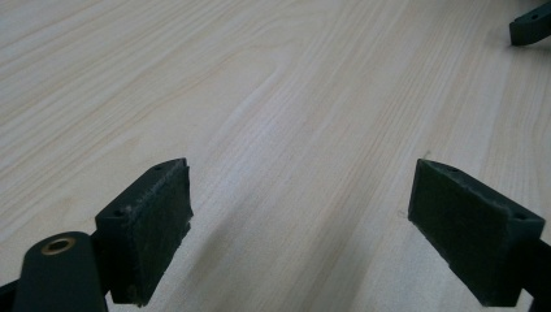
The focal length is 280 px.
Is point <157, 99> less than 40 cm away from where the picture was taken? Yes
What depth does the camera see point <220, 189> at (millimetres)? Somewhere near 130 mm.
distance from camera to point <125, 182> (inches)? It's 5.1 in away.
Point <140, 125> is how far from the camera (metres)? It's roughly 0.145 m from the lens.
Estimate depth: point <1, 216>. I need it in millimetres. It's roughly 118 mm from the lens.
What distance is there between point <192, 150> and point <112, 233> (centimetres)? roughly 8.0 cm
